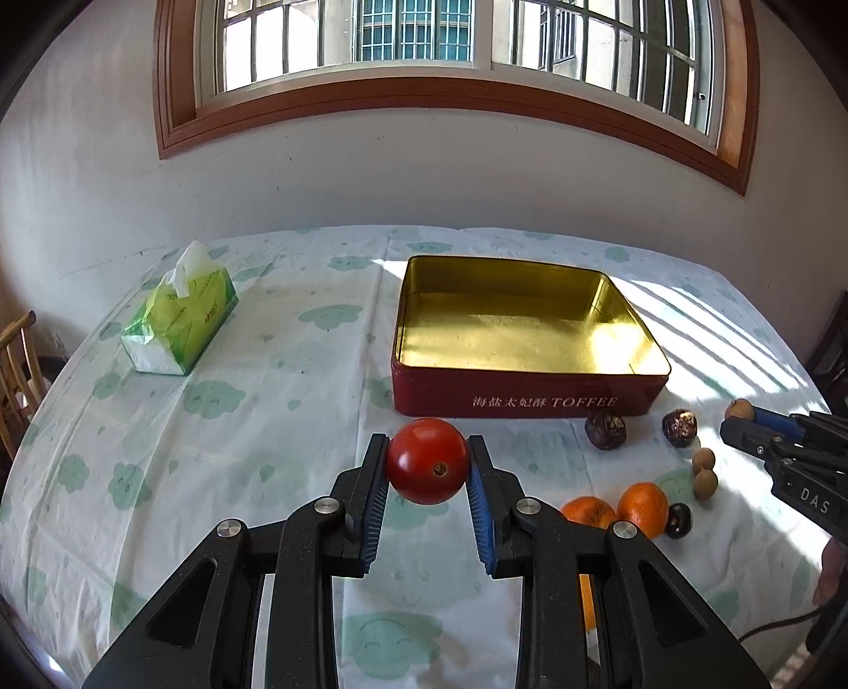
The real width of the red tomato is roughly 1.1 in.
From where the picture was taken, the open red toffee tin is about 8.9 in away.
Comparing how far the red tomato and the green tissue box are from the camera, the nearer is the red tomato.
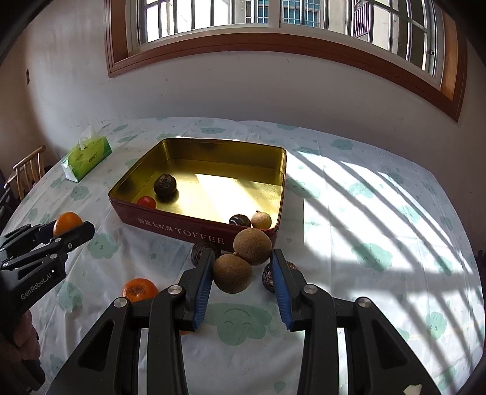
The real width of the dark wrinkled fruit at pixel 165,184 is roughly 1.5 in.
From where the picture was taken, the dark wrinkled fruit at pixel 165,184 is about 10.6 in away.
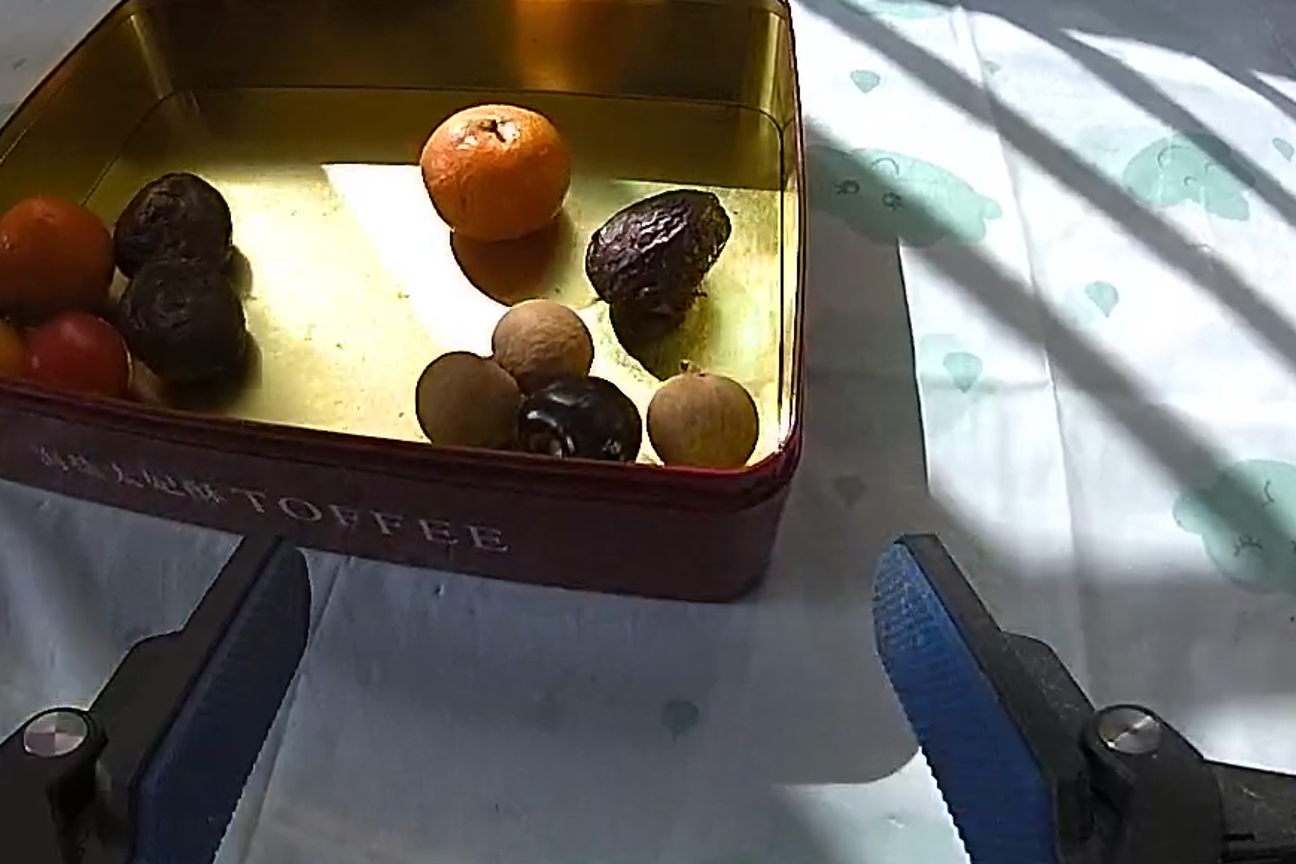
The real width of the lone orange is roughly 1.6 in.
From where the picture was taken, the dark shrivelled fruit is about 8.9 in away.
